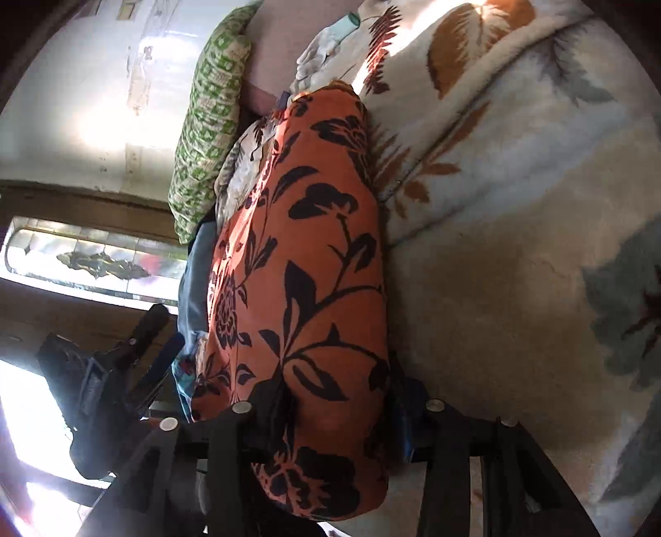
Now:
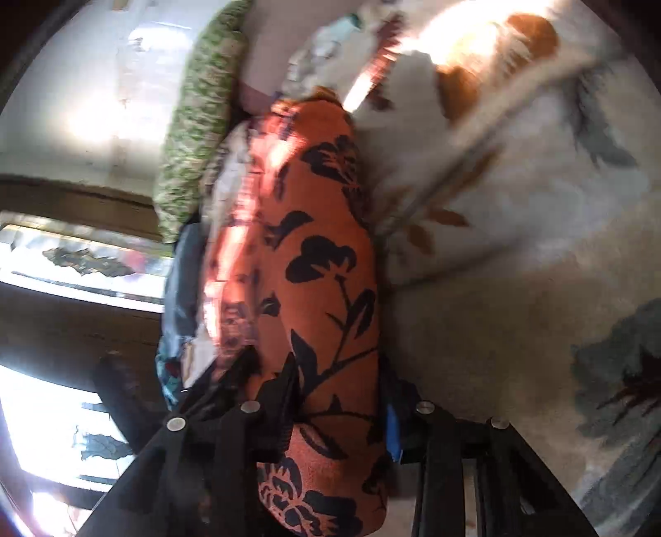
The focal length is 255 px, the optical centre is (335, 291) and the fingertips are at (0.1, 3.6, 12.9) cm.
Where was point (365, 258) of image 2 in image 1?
[367, 208]
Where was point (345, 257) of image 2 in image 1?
[347, 202]
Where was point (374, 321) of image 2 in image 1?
[375, 266]
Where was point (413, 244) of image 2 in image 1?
[412, 198]
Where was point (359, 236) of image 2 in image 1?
[360, 192]
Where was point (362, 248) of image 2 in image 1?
[364, 199]
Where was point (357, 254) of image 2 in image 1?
[358, 202]
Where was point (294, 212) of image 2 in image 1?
[301, 166]
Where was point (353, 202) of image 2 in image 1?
[354, 166]
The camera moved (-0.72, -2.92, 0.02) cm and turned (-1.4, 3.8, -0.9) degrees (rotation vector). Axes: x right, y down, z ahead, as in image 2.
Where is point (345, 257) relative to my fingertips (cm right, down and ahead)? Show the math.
Match in image 1: (347, 202)
Lens distortion: small
Corrected for the turn = (347, 202) rotated by (1.4, -3.8, 0.9) degrees = (332, 195)
Disparity in y = 195 - 257 = -62 px
Pixels from centre = 195 - 291 = -96 px
Depth = (focal length * move down - pixels from centre * move ahead) / disparity = (255 * (-2.92) - (-96) * 0.02) / (-62) = (-744.6 - (-1.92)) / (-62) = -742.68 / (-62) = 12.0 cm
Right of the camera = (x - centre x) * depth / focal length = (345 - 335) * 12.0 / 255 = 0.5 cm
Down from the camera = (y - centre y) * depth / focal length = (257 - 291) * 12.0 / 255 = -1.6 cm
Offset = (right, down, depth) - fingertips = (0.5, -1.6, 12.0) - (0.1, 3.6, 12.9) = (0.4, -5.2, -0.9) cm
Between the fingers? no
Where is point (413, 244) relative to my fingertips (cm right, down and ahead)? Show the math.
Match in image 1: (412, 198)
Lens distortion: too large to triangulate
Estimated depth ~ 13.2 cm
Right of the camera ~ 4.3 cm
Down from the camera ~ -2.5 cm
Offset = (right, down, depth) - fingertips = (4.3, -2.5, 13.2) - (0.1, 3.6, 12.9) = (4.2, -6.1, 0.3) cm
Between the fingers? no
